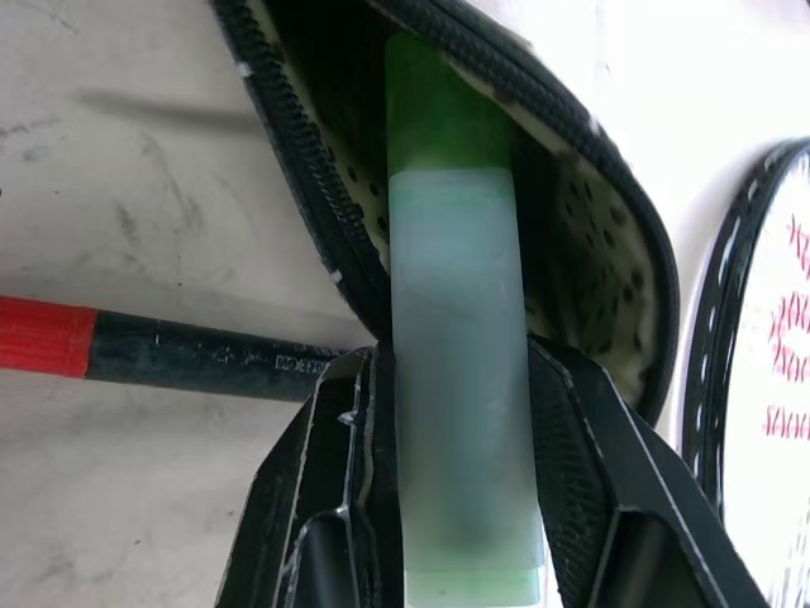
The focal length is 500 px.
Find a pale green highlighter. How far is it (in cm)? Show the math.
Location: (468, 488)
Edges: (394, 324), (524, 316)
Size in the image = √((524 - 394)² + (324 - 316)²) = 130 px
Actual size ≈ 2.2 cm
Depth = focal length × actual size / size in the image = 500 × 2.2 / 130 = 8.5 cm
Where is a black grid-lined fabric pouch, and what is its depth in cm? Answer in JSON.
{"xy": [600, 275], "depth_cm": 9.4}
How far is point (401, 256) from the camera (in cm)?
8.8
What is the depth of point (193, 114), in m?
0.119
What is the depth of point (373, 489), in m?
0.062
